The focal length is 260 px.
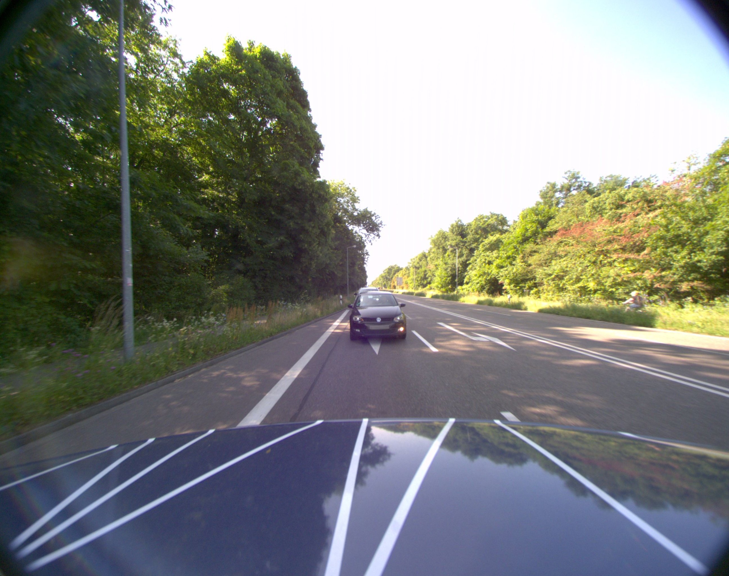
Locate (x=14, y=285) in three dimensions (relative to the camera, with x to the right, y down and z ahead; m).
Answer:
(-7.86, -0.11, 5.72)

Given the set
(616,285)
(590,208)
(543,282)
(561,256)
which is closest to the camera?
(616,285)

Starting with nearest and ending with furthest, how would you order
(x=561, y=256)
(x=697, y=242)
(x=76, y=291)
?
(x=76, y=291), (x=697, y=242), (x=561, y=256)

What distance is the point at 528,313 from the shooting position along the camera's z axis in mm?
17040

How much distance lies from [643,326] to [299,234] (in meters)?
17.8

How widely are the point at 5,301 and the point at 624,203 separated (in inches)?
1198

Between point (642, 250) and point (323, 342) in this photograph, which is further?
point (642, 250)

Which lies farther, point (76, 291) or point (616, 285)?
point (616, 285)

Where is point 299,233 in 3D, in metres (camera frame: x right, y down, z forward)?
(-4.45, -3.88, 17.15)

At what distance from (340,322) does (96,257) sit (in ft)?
28.5

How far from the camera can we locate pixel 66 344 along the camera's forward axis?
664cm

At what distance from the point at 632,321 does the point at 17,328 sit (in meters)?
20.2

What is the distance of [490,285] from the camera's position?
3401 cm

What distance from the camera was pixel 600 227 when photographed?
19455 millimetres

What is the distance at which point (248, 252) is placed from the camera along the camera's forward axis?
17.2 meters

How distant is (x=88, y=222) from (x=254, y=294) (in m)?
8.66

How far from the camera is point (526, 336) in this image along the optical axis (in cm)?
835

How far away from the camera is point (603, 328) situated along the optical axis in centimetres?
1041

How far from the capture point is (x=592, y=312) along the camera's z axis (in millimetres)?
13266

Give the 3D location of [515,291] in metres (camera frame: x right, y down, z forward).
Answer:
(16.63, 0.07, 28.39)

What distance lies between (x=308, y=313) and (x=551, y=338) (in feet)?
30.7

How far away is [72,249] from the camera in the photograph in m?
6.67

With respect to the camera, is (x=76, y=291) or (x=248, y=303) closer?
(x=76, y=291)
